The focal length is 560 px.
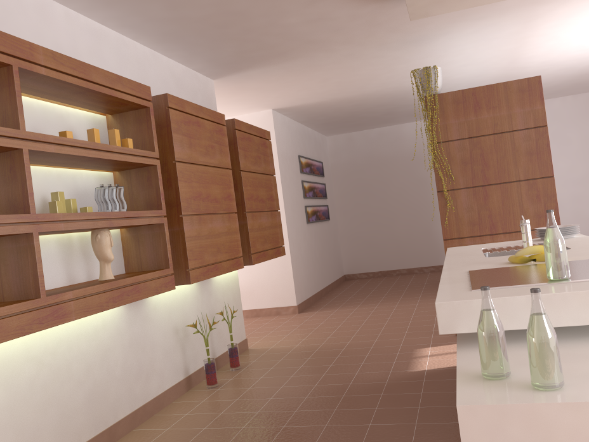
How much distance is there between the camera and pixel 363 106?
291 inches

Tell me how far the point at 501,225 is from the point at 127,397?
121 inches

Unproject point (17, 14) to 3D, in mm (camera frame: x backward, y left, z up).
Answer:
(-2852, 1406, 1049)

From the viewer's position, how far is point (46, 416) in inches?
107

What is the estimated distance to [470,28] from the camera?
15.1 feet

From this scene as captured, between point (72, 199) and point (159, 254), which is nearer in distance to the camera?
point (72, 199)

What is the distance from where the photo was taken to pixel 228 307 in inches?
193

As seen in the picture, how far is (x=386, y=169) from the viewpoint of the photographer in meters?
9.44

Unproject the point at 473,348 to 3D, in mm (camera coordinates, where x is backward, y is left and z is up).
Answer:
(-1728, -548, -392)

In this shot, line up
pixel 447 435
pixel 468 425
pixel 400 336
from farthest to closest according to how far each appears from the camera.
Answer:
pixel 400 336, pixel 447 435, pixel 468 425

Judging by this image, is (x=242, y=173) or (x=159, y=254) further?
(x=242, y=173)

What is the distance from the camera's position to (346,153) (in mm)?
9616

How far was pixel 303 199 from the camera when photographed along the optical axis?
25.3 feet

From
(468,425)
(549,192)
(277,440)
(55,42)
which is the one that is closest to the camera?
(468,425)

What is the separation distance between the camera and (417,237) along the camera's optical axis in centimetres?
933

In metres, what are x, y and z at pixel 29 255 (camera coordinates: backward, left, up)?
(-2.27, 1.07, -0.14)

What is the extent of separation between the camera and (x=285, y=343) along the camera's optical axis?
5.23 m

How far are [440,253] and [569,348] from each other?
7.82m

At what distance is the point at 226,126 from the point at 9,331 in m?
2.80

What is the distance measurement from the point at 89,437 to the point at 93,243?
1.04 meters

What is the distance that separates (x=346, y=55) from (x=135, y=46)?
1880mm

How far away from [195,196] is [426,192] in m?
6.24

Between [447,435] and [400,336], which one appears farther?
[400,336]
